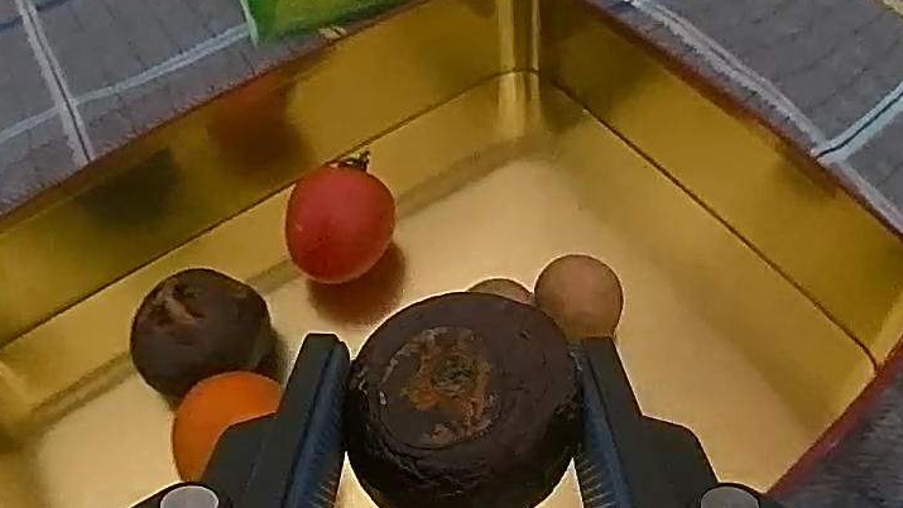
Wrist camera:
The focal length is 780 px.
narrower than 2 centimeters, the red fruit at pixel <341, 207>? Answer yes or no.
no

Which is nearer in depth, the dark brown fruit at pixel <461, 396> or the red fruit at pixel <341, 207>?
the dark brown fruit

